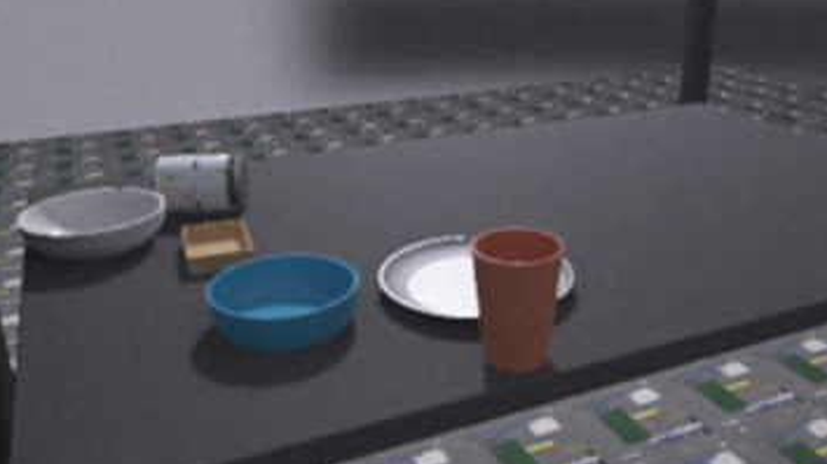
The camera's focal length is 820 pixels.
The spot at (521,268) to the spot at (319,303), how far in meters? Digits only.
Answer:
0.260
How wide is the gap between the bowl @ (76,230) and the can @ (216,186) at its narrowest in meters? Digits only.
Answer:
0.010
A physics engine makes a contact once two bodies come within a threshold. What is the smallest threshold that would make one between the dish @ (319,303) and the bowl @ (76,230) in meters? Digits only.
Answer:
0.178
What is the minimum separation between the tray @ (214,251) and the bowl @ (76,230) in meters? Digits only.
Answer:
0.025
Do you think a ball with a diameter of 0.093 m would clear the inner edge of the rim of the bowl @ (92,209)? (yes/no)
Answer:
yes
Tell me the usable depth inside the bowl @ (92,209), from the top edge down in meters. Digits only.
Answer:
0.042
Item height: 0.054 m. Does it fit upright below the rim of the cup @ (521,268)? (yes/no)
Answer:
yes
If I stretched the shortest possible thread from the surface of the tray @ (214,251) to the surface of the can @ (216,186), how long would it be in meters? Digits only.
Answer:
0.064
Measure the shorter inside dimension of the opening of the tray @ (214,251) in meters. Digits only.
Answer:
0.067
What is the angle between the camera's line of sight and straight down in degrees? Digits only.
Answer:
68
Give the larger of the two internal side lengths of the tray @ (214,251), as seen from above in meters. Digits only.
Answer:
0.096
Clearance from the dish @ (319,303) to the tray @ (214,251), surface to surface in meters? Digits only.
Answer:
0.073
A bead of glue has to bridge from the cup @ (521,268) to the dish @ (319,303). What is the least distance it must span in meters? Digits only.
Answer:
0.126
